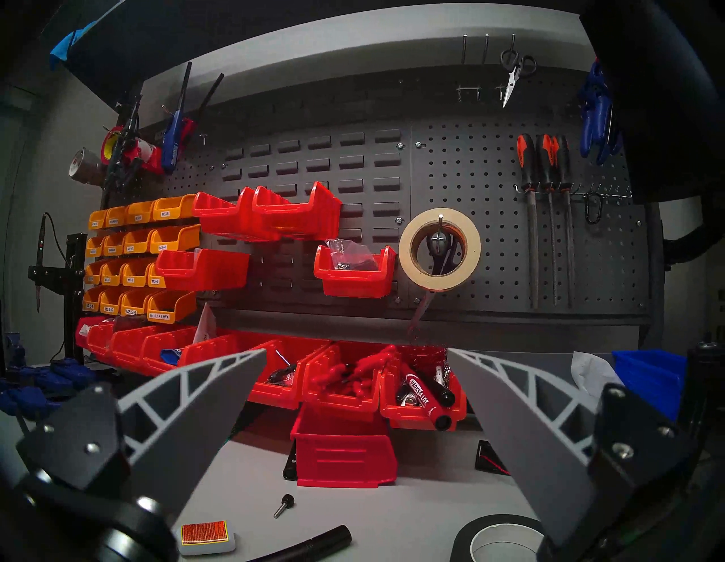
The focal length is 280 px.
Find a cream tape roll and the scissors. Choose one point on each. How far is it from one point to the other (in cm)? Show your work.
Cream tape roll: at (407, 251), depth ~ 40.4 cm
Scissors: at (440, 244), depth ~ 45.0 cm
Gap in the image plane ~ 6.5 cm
Depth gap = 45.0 - 40.4 = 4.6 cm
Straight-line distance = sqrt(gap in the image plane**2 + depth gap**2) = sqrt(6.5**2 + 4.6**2) = 8.0 cm
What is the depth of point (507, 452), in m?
0.072
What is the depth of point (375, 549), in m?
0.228
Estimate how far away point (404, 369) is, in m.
0.413
